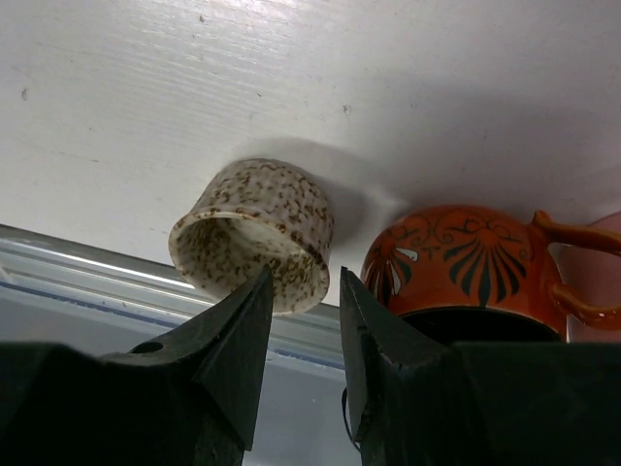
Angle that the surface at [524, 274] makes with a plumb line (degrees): 9
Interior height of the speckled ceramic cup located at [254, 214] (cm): 3
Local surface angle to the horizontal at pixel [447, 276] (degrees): 78
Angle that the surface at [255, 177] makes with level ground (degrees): 89
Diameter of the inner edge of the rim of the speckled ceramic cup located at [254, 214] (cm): 6
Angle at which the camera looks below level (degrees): 43
